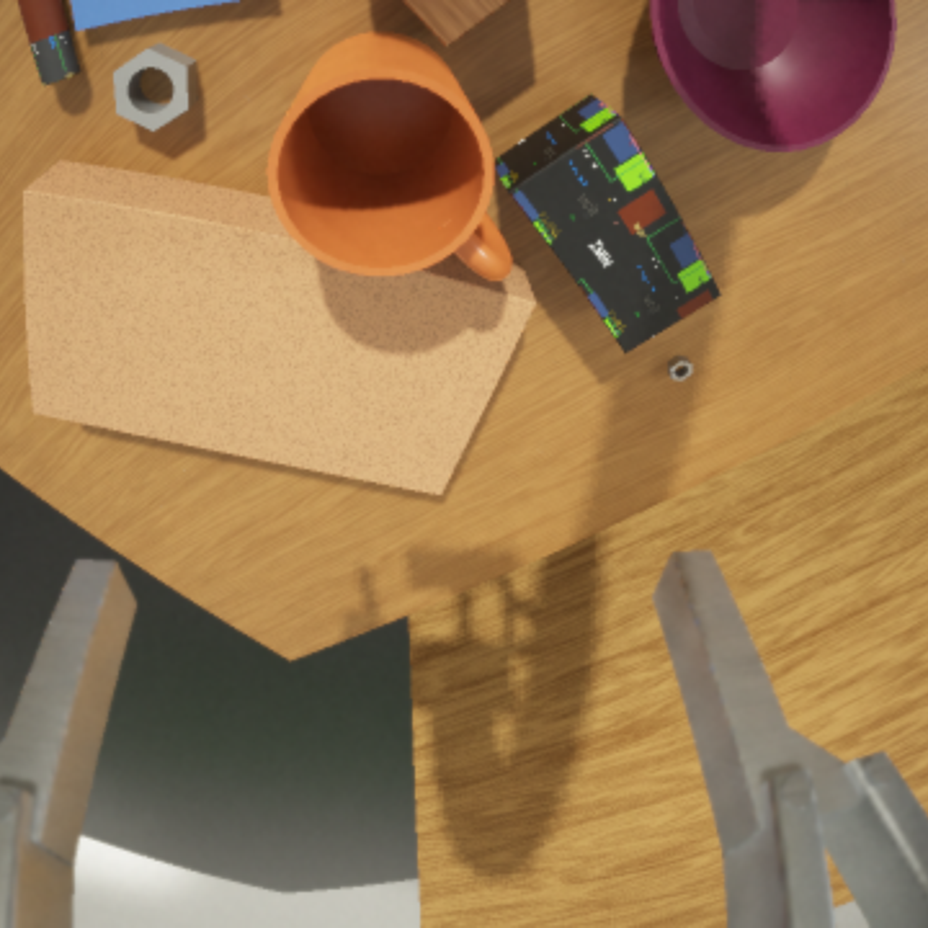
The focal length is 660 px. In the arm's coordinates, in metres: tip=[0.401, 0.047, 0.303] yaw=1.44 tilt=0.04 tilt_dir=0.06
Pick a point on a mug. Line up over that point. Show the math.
Mug: pixel (385, 163)
Going straight down, the gripper lands at: (384, 154)
Offset right in the image ≈ 0.001 m
Offset up in the image ≈ -0.005 m
Image right, in the arm's axes = (cos(yaw), sin(yaw)) = (cos(1.44), sin(1.44)) = (0.130, 0.991)
Image up, in the arm's axes = (-sin(yaw), cos(yaw)) = (-0.991, 0.130)
Move = offset right × image right + offset up × image up = 0.001 × (0.130, 0.991) + (-0.005) × (-0.991, 0.130) = (0.005, 0.000) m
New position = tip + move = (0.401, 0.047) + (0.005, 0.000) = (0.406, 0.047) m
Distance to move = √(0.005² + 0.000²) = 0.005 m
Lined up before the move (within 0.02 m)? 0.005 < 0.02, so yes
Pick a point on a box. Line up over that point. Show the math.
Box: pixel (253, 331)
Going straight down, the gripper lands at: (384, 154)
Offset right in the image ≈ -0.060 m
Offset up in the image ≈ -0.068 m
Image right, in the arm's axes = (cos(yaw), sin(yaw)) = (cos(1.44), sin(1.44)) = (0.130, 0.991)
Image up, in the arm's axes = (-sin(yaw), cos(yaw)) = (-0.991, 0.130)
Move = offset right × image right + offset up × image up = -0.060 × (0.130, 0.991) + (-0.068) × (-0.991, 0.130) = (0.060, -0.068) m
New position = tip + move = (0.401, 0.047) + (0.060, -0.068) = (0.461, -0.021) m
Distance to move = √(0.060² + (-0.068)²) = 0.091 m
Lined up before the move (within 0.02 m)? 0.091 ≥ 0.02, so no
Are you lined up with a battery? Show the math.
Battery: pixel (50, 39)
Going straight down, the gripper lands at: (384, 154)
Offset right in the image ≈ -0.137 m
Offset up in the image ≈ 0.071 m
Image right, in the arm's axes = (cos(yaw), sin(yaw)) = (cos(1.44), sin(1.44)) = (0.130, 0.991)
Image up, in the arm's axes = (-sin(yaw), cos(yaw)) = (-0.991, 0.130)
Move = offset right × image right + offset up × image up = -0.137 × (0.130, 0.991) + 0.071 × (-0.991, 0.130) = (-0.088, -0.127) m
New position = tip + move = (0.401, 0.047) + (-0.088, -0.127) = (0.313, -0.080) m
Distance to move = √((-0.088)² + (-0.127)²) = 0.155 m
Lined up (within 0.02 m)? 0.155 ≥ 0.02, so no
